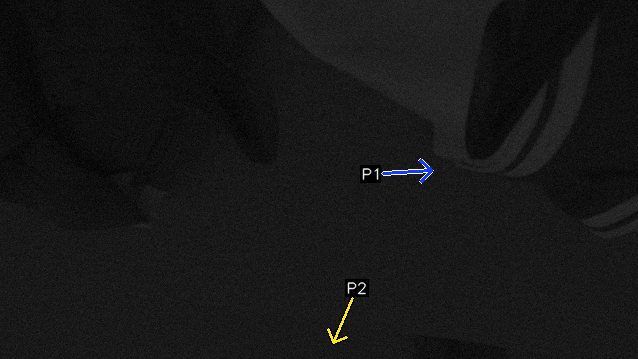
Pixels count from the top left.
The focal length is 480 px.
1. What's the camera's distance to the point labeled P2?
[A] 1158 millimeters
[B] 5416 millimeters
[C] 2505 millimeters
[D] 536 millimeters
[D] 536 millimeters
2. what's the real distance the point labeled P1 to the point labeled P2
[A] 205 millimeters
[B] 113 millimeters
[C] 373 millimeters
[C] 373 millimeters
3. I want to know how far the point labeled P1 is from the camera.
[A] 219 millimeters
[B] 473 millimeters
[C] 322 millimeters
[A] 219 millimeters
